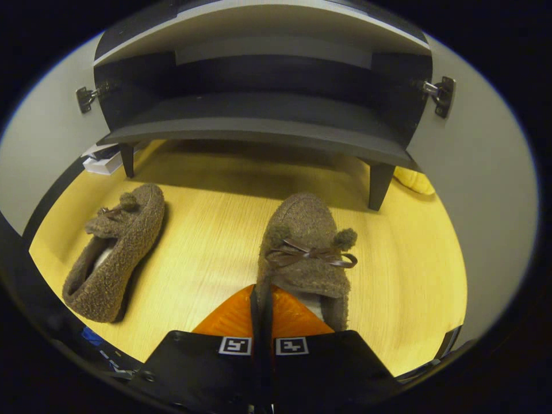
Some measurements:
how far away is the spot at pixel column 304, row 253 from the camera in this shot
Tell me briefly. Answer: About 131 millimetres.
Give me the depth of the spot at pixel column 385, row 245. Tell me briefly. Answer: 230 millimetres, roughly.
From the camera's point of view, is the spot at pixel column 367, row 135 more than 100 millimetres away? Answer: yes
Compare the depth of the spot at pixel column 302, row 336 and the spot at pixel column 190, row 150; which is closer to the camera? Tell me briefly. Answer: That's the spot at pixel column 302, row 336.
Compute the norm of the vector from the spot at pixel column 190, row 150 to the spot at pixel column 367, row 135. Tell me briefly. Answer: It comes to 338 millimetres.
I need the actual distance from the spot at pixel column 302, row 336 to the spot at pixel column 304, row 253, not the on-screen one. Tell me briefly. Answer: Just about 69 millimetres.
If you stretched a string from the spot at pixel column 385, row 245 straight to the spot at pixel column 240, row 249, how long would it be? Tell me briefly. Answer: About 205 millimetres apart.
